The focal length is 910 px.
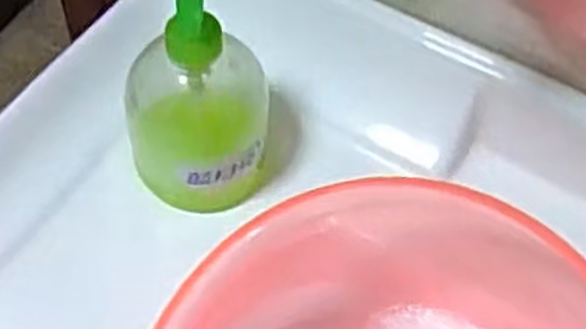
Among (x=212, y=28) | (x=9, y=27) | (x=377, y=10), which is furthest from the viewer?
(x=9, y=27)

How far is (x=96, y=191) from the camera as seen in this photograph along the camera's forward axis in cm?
57.1

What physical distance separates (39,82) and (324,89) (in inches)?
7.54

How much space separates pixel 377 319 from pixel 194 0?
0.781ft

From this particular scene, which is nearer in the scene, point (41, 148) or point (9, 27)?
point (41, 148)

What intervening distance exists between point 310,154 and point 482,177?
11.8 centimetres

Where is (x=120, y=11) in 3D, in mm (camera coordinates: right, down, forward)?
(-115, -102, 610)

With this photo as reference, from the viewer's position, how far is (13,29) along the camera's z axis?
1.67 m

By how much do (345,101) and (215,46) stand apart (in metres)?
0.16

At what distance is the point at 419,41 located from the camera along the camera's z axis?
59.6cm

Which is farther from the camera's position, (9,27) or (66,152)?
(9,27)

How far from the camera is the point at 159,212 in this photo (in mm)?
585

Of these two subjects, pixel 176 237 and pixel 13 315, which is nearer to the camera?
pixel 13 315

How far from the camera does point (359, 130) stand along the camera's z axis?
63.0 centimetres

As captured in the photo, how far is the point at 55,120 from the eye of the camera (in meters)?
0.57

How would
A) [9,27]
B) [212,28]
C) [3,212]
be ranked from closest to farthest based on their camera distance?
[212,28] < [3,212] < [9,27]

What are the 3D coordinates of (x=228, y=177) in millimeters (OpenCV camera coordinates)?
(-39, 8, 542)

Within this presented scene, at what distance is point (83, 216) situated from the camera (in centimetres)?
56.3

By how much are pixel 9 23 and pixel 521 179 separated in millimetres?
1284

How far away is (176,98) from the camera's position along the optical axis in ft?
1.84

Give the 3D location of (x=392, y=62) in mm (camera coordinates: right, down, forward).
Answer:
(66, -68, 611)

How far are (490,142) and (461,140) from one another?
0.062ft

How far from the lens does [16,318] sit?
527mm
